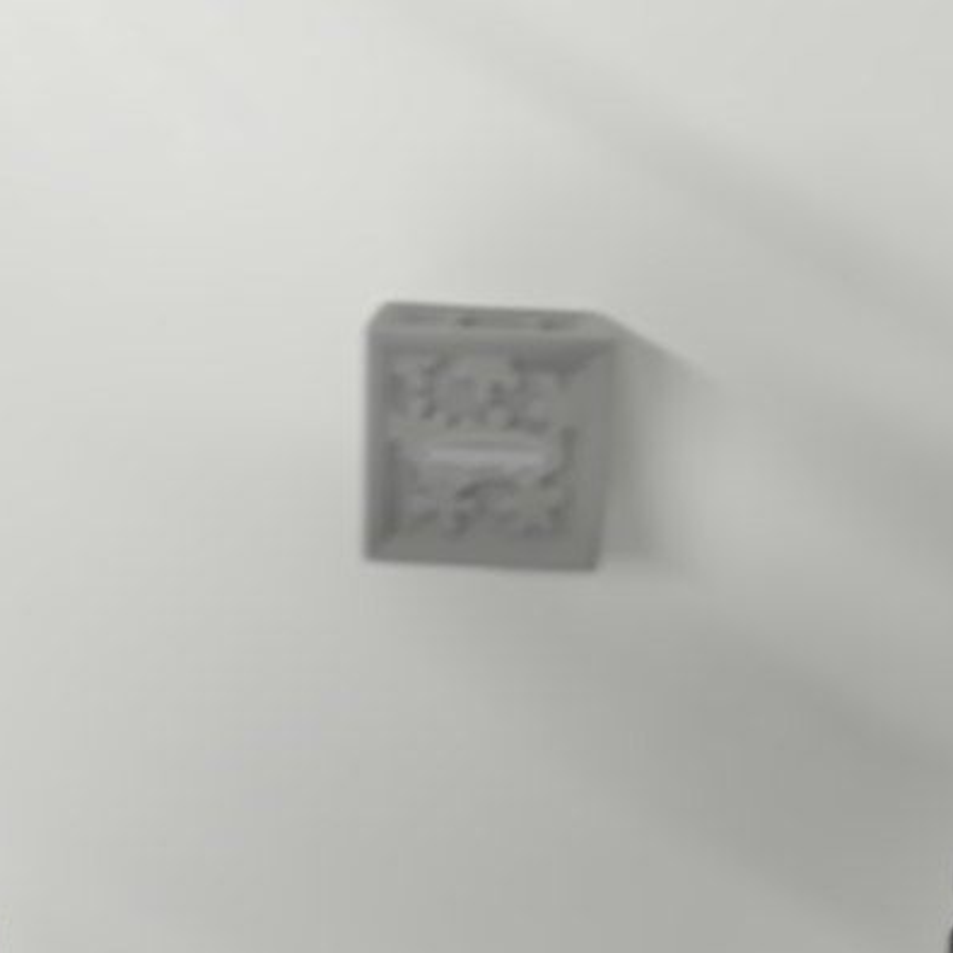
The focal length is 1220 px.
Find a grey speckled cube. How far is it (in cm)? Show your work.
Pixel: (488, 399)
Edge pixels: (367, 430), (606, 443)
Span in pixels = sqrt((606 - 367)^2 + (443 - 430)^2) = 239 px
Physical span ≈ 5.3 cm
Depth = focal length * physical span / span in pixels = 1220 * 5.3 / 239 = 27.1 cm
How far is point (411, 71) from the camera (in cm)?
29.2
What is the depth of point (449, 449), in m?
0.27
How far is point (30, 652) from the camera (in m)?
0.33
